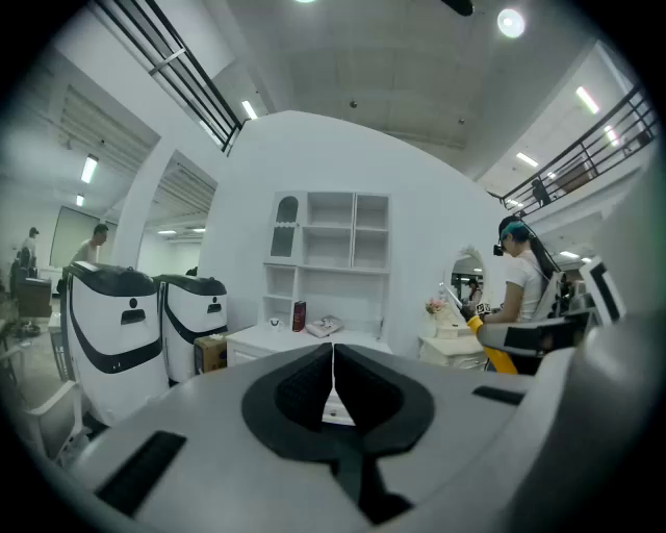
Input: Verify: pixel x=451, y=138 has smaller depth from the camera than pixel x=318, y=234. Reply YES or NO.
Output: NO
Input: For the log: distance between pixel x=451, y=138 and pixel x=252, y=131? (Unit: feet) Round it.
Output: 17 ft
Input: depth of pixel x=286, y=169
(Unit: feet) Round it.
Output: 5 ft
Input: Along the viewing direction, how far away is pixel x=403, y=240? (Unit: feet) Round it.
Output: 4 ft
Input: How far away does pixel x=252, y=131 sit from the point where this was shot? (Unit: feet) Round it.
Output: 6 ft
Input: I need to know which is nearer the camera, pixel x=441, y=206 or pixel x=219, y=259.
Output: Pixel x=441, y=206
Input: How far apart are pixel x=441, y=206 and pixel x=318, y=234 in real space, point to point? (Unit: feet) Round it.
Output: 4 ft
